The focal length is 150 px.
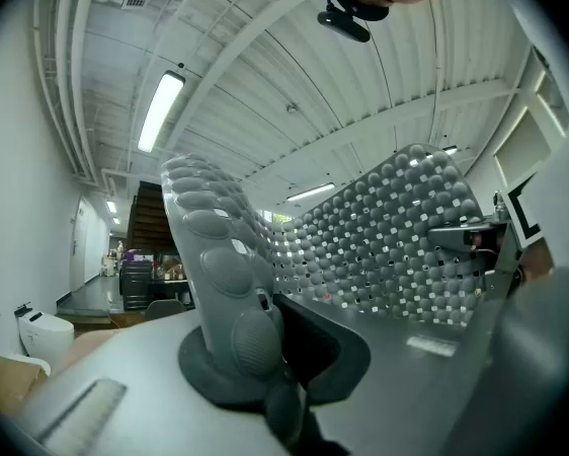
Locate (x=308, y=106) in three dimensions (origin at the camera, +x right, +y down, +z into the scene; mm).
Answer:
(297, -1383, 1468)

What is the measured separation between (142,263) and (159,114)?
2.321 metres

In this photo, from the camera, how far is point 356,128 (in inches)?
67.06

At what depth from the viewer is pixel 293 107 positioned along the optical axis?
1450mm

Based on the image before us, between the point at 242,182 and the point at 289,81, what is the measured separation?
2.276m

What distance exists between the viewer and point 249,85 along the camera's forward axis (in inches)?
44.64

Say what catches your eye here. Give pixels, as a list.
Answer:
- sheet (383, 233)

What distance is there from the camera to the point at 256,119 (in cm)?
158.9

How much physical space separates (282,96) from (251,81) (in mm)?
372

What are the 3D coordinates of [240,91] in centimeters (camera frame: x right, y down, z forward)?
(-42.4, -138.2, 118.5)

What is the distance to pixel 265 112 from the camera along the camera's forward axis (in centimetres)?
151.2

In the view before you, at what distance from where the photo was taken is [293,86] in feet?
3.930

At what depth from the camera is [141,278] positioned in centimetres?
187.7

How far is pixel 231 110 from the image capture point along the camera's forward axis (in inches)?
55.44
